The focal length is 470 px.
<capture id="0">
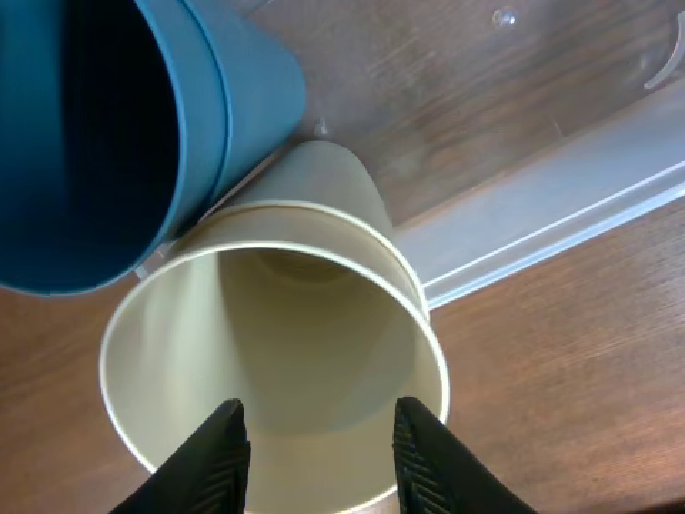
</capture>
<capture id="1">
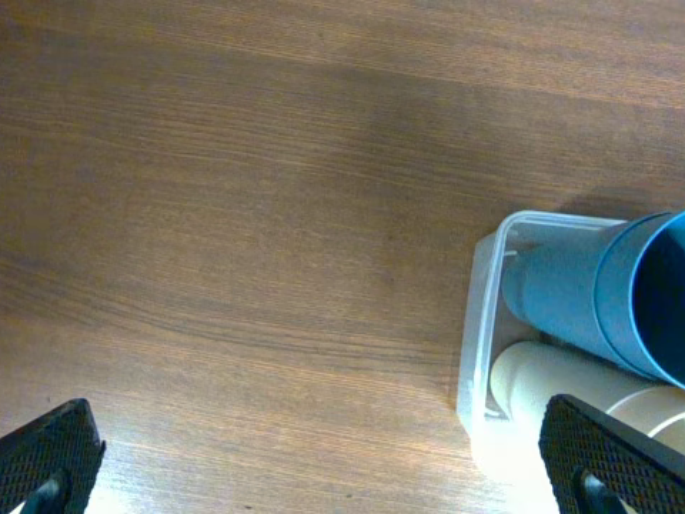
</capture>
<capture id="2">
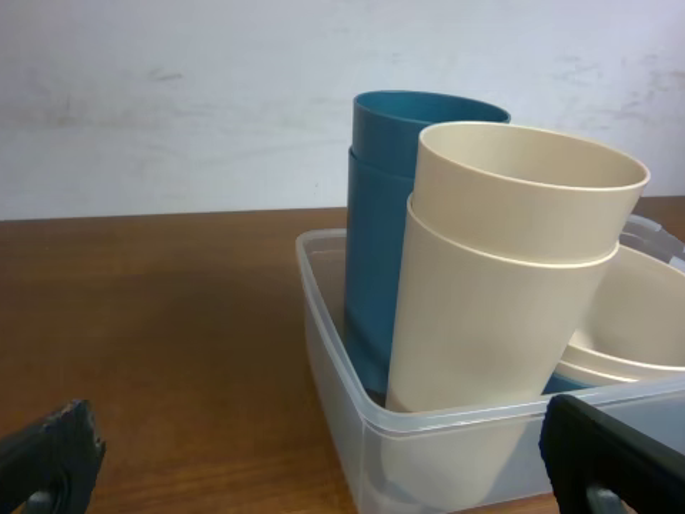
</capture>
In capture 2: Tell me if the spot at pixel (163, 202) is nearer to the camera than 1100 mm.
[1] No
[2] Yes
2
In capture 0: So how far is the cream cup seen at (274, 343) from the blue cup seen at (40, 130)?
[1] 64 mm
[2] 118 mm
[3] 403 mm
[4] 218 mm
2
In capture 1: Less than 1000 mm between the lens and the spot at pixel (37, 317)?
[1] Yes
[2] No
1
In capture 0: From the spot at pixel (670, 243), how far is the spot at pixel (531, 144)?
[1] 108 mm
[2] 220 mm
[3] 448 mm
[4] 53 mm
1
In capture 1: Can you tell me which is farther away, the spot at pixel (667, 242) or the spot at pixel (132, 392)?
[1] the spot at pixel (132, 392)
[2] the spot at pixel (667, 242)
1
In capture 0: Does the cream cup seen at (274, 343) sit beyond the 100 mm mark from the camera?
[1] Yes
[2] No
1
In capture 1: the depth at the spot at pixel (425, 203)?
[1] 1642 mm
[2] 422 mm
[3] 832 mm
2
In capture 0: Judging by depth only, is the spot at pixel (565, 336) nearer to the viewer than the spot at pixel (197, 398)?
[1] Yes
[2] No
2
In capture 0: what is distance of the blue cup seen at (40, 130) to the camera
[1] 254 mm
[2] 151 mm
2
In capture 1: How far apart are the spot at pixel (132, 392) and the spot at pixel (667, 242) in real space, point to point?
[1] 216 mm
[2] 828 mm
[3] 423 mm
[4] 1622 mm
3
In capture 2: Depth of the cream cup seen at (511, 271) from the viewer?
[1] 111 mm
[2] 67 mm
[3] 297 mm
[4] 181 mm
4
